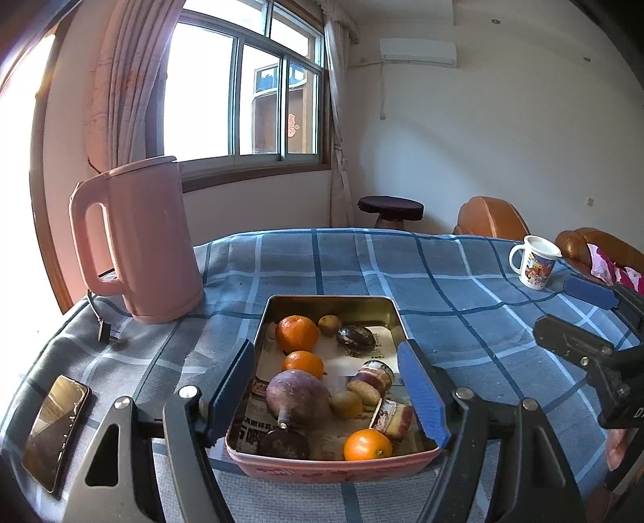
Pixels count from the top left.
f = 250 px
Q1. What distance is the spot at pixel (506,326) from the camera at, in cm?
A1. roughly 30.3 cm

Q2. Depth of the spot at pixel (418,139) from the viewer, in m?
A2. roughly 2.138 m

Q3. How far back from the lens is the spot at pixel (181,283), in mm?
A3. roughly 321 mm

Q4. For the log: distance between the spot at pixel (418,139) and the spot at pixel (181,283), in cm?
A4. roughly 259.9 cm

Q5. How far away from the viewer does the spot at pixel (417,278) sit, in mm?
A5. roughly 420 mm

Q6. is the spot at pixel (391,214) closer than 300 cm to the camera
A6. yes

